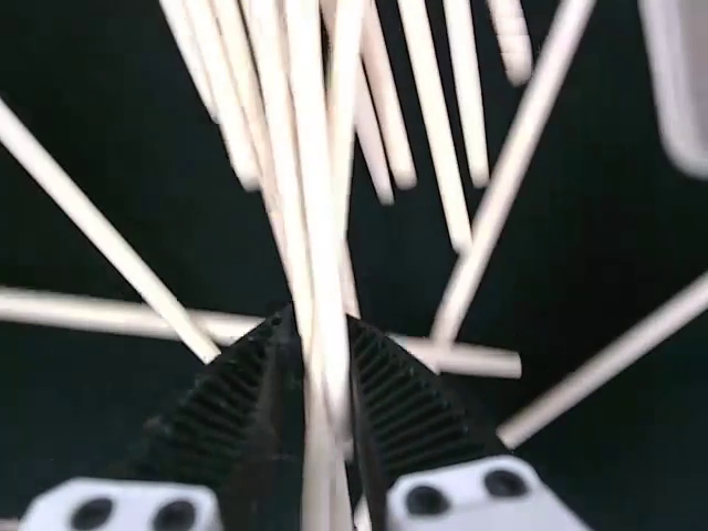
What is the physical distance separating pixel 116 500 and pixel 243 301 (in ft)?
0.23

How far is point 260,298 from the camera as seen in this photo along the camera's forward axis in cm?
13.8

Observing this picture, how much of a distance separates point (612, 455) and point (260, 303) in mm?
126

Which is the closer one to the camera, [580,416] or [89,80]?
[89,80]

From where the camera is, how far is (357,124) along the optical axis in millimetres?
123

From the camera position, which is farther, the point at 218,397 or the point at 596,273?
the point at 596,273

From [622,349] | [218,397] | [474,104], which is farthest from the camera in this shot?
[622,349]

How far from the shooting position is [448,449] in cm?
8.8

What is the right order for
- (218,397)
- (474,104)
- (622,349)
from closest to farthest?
(218,397) → (474,104) → (622,349)

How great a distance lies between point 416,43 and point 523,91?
29mm

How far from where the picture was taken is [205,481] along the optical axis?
8.1cm

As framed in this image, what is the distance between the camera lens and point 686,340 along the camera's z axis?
153mm

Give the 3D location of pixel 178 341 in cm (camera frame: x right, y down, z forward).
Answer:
(-4.7, 2.3, 14.1)

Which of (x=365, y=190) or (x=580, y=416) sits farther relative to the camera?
(x=580, y=416)

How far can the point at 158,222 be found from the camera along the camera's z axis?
0.13 m

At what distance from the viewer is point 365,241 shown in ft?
0.44

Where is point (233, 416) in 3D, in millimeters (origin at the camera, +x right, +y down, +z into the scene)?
(-21, 30, 95)

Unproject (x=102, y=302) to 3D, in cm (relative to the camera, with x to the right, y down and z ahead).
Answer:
(-6.6, 1.2, 13.5)

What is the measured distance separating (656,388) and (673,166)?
0.07m

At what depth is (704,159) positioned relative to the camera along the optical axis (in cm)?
13.0

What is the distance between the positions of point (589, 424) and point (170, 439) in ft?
0.43

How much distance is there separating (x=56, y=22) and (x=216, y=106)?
38mm

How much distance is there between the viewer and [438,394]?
0.326 feet
